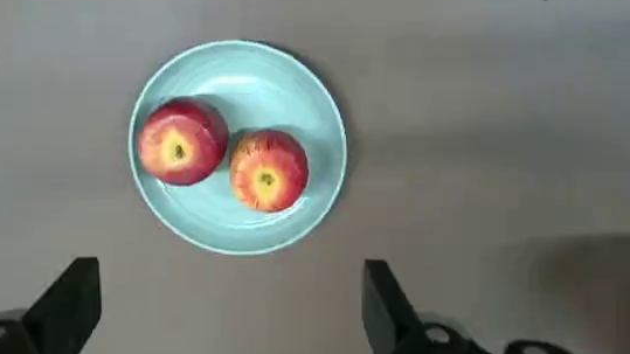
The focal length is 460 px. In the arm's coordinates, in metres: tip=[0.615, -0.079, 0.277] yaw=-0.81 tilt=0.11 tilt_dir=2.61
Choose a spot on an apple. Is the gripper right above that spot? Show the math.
Apple: at (270, 160)
Where the gripper would land: (282, 137)
Offset right in the image: about -0.009 m
Offset up in the image: about -0.016 m
Image right, in the arm's axes = (cos(yaw), sin(yaw)) = (cos(-0.81), sin(-0.81)) = (0.689, -0.724)
Image up, in the arm's axes = (-sin(yaw), cos(yaw)) = (0.724, 0.689)
Move = offset right * image right + offset up * image up = -0.009 * (0.689, -0.724) + (-0.016) * (0.724, 0.689) = (-0.018, -0.005) m
Goal = tip + move = (0.615, -0.079) + (-0.018, -0.005) = (0.597, -0.084) m
Length of the move = sqrt((-0.018)^2 + (-0.005)^2) = 0.019 m
Lined up (within 0.02 m)? 0.019 < 0.02, so yes
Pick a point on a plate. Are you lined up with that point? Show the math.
Plate: at (260, 87)
Where the gripper would land: (282, 137)
Offset right in the image: about -0.024 m
Offset up in the image: about 0.039 m
Image right, in the arm's axes = (cos(yaw), sin(yaw)) = (cos(-0.81), sin(-0.81)) = (0.689, -0.724)
Image up, in the arm's axes = (-sin(yaw), cos(yaw)) = (0.724, 0.689)
Move = offset right * image right + offset up * image up = -0.024 * (0.689, -0.724) + 0.039 * (0.724, 0.689) = (0.012, 0.044) m
Goal = tip + move = (0.615, -0.079) + (0.012, 0.044) = (0.627, -0.035) m
Length of the move = sqrt(0.012^2 + 0.044^2) = 0.046 m
Lined up (within 0.02 m)? 0.046 >= 0.02, so no
